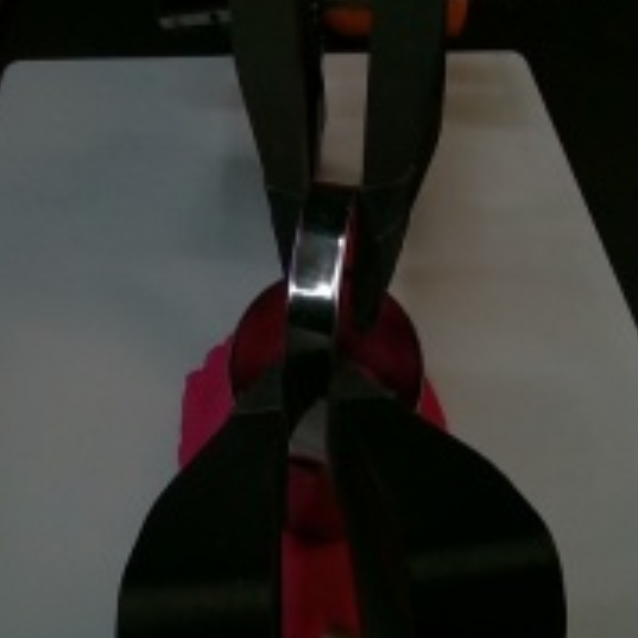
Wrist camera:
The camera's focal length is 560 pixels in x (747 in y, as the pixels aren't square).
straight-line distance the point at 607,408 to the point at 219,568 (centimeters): 15
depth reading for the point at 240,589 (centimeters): 7
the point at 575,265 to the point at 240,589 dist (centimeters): 17
